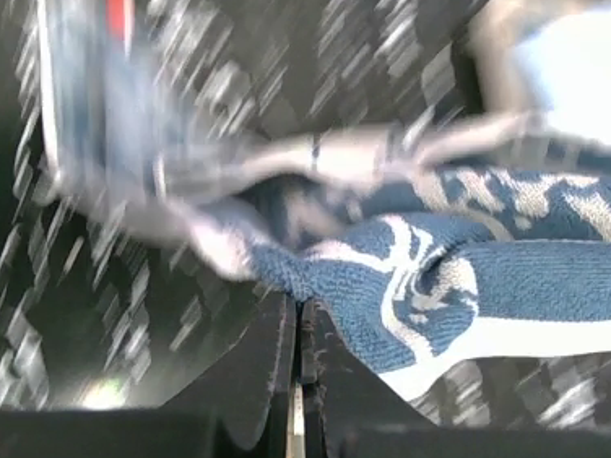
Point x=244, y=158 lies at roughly 0.487 m from the camera.
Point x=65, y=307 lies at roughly 0.405 m from the camera.
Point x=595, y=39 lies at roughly 0.589 m from the camera.
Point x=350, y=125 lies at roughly 0.543 m from the camera.
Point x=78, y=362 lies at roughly 0.401 m from the camera.
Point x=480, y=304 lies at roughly 0.202 m from the camera.
